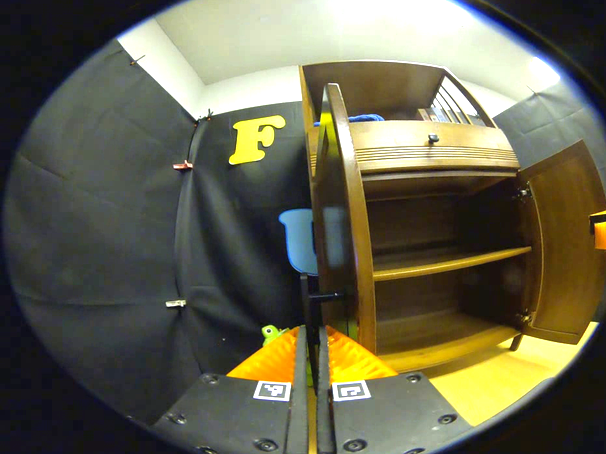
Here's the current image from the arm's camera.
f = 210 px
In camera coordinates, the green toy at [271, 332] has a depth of 0.543 m.
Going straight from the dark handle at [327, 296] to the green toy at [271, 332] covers 0.517 m.
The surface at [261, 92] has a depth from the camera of 1.166 m.
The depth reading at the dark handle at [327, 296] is 0.137 m.
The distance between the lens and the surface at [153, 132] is 0.744 m.
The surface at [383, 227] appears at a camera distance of 0.741 m.
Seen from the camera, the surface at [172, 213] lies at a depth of 0.888 m.
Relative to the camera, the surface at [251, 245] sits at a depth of 0.941 m.
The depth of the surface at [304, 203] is 0.954 m.
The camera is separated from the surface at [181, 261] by 0.871 m.
